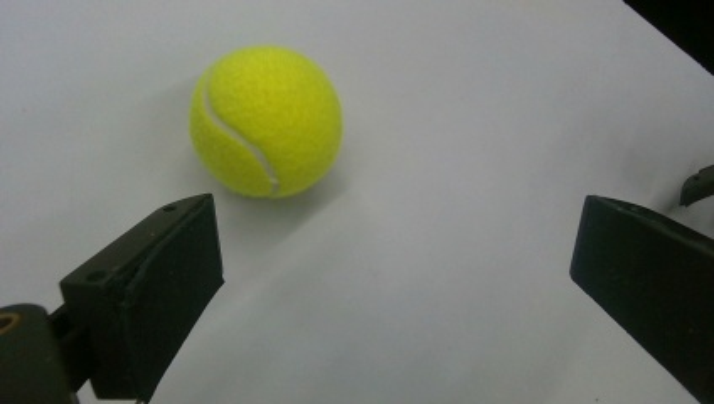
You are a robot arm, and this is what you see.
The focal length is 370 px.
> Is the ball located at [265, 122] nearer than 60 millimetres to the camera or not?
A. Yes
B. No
B
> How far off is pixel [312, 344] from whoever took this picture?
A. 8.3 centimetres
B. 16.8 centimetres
B
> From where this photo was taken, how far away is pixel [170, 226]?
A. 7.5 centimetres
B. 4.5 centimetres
A
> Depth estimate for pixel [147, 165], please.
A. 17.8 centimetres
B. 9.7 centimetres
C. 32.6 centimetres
A
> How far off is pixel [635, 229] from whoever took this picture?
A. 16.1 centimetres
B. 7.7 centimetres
B
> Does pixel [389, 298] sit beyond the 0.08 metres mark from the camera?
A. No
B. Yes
B
